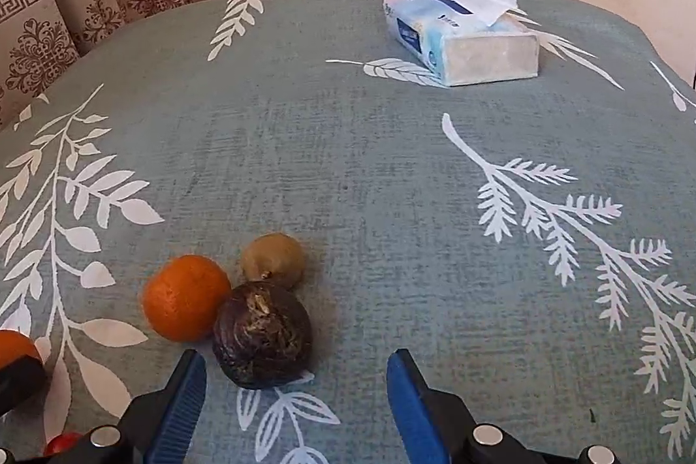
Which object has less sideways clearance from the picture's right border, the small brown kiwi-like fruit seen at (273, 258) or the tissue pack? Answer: the tissue pack
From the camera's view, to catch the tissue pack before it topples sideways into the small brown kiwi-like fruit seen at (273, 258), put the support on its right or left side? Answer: left
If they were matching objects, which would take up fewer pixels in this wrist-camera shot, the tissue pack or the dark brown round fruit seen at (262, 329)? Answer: the tissue pack
